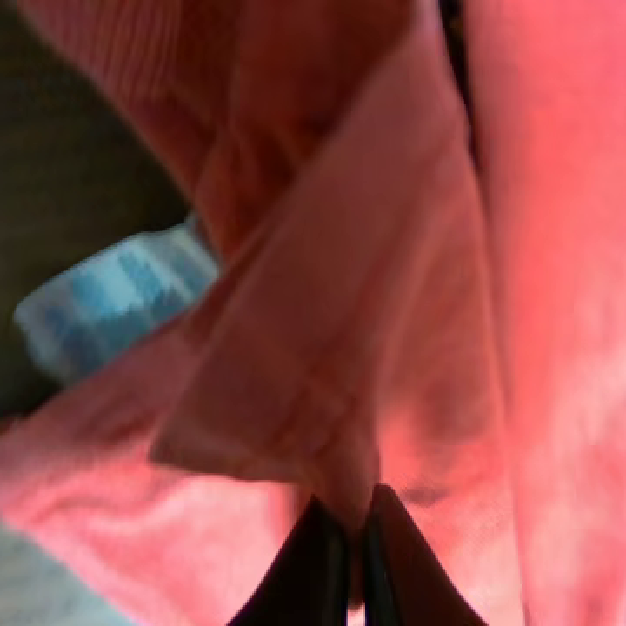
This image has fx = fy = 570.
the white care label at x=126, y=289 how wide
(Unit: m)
0.016 metres
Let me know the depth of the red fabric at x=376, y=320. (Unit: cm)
9.5 centimetres
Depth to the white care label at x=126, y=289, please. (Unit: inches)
3.8 inches
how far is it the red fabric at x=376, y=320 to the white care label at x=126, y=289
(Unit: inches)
1.7 inches
